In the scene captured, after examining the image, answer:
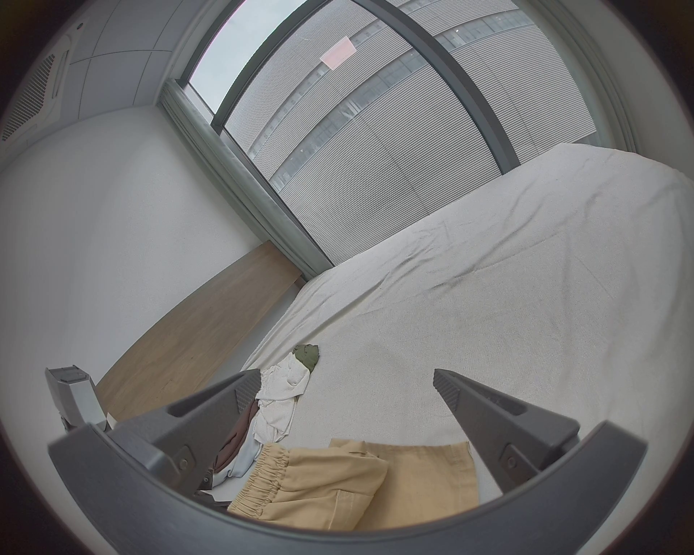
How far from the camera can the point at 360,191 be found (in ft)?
3.780

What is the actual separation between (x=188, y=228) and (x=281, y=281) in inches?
29.74

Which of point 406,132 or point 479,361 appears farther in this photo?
point 406,132

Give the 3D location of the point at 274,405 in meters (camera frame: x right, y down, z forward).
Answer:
(-0.185, 0.327, 0.410)

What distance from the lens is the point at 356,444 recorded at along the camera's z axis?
230mm

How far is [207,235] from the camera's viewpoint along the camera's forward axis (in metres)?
1.091

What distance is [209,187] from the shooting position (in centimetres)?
120.8

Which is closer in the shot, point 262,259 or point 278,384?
point 278,384

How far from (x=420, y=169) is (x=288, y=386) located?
47.87 inches

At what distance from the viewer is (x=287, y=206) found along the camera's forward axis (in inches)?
54.05

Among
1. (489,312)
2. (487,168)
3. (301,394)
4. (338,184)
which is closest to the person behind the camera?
(489,312)

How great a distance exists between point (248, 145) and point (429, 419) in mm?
1849

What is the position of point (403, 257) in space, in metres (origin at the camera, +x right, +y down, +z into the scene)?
(0.229, -0.084, 0.729)

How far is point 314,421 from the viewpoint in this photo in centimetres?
34.3

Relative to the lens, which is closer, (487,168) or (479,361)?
(479,361)

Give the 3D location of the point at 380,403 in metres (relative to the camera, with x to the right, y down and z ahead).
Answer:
(0.061, 0.220, 0.291)

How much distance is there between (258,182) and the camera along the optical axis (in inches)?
48.38

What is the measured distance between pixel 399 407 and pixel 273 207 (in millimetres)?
1364

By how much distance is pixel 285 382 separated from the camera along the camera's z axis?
461mm

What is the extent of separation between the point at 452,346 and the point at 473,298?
117 mm

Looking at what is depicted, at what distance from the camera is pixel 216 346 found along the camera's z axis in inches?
33.48

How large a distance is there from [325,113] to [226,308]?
1324 millimetres

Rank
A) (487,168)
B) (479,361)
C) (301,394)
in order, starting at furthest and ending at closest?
(487,168) > (301,394) > (479,361)
